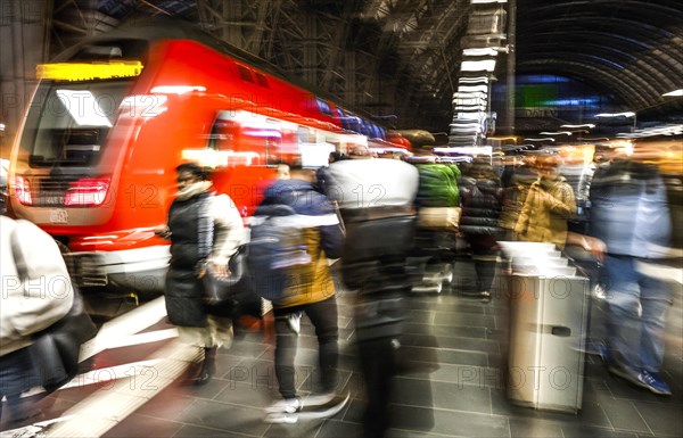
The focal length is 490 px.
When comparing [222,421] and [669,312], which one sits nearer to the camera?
[222,421]

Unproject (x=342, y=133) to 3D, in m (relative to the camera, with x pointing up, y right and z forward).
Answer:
(1.95, 0.01, 11.16)

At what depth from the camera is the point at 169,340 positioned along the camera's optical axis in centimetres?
475

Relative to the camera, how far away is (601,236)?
3.89 meters

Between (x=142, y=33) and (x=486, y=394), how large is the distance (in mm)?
5511

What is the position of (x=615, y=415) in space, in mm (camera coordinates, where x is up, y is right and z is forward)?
(-1329, 1848, 3301)

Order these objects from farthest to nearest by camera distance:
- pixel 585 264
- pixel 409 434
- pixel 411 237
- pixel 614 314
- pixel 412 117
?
1. pixel 412 117
2. pixel 585 264
3. pixel 614 314
4. pixel 409 434
5. pixel 411 237

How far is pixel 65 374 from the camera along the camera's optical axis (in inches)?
94.0

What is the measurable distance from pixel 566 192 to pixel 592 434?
2.47 m

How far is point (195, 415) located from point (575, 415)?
2.58 m

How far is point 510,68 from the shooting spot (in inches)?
500

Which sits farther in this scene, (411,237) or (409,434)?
(409,434)

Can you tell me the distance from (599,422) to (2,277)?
352cm

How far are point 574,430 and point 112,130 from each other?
16.7 ft

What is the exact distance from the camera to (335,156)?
139 inches

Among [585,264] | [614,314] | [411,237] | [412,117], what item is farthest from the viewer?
[412,117]

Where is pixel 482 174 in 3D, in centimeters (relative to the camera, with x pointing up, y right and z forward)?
(57, 181, 631)

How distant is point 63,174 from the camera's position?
211 inches

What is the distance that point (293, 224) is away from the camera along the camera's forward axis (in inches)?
116

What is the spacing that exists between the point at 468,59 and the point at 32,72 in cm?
953

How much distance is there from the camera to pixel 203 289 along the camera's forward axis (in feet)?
11.6

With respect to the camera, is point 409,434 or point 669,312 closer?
point 409,434

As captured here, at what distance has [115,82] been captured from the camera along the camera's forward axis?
558 cm
